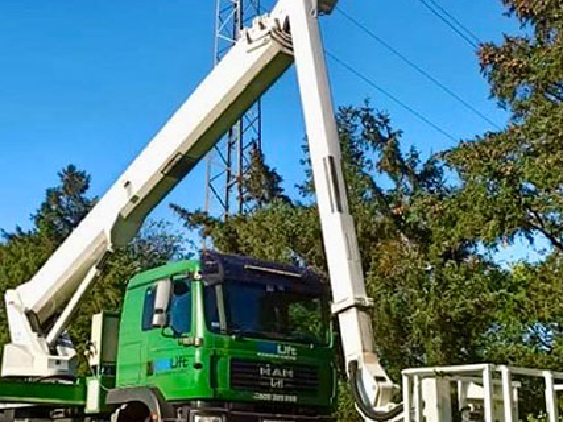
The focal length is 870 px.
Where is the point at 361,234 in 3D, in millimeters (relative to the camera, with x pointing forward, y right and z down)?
(24002, 2219, 640)

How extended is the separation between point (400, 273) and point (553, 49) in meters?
5.98

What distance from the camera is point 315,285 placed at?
11728 mm

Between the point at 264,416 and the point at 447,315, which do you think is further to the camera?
the point at 447,315

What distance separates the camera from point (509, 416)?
6847 mm

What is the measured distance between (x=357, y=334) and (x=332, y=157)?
83.6 inches

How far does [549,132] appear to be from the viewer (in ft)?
58.4

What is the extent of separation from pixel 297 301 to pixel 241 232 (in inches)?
566

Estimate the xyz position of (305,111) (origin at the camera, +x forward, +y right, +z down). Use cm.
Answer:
(1039, 28, -119)

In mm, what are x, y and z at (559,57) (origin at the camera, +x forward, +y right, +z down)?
(18092, 5702, -3145)

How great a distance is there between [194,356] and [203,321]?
45 cm

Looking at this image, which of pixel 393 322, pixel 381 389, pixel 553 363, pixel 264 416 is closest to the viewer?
pixel 381 389

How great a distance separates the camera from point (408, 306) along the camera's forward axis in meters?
19.9

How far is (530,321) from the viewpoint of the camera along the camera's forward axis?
16.6 m

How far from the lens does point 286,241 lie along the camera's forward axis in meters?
24.7

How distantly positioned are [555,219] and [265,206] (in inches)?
534

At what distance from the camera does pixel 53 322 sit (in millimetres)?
14168

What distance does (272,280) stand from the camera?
11.2 metres

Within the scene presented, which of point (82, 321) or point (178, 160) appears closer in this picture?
point (178, 160)

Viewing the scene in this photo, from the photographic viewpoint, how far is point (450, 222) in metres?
18.9

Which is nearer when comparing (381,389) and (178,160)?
(381,389)

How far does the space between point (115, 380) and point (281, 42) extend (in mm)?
5275

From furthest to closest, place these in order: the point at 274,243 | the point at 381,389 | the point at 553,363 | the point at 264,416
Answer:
the point at 274,243 → the point at 553,363 → the point at 264,416 → the point at 381,389
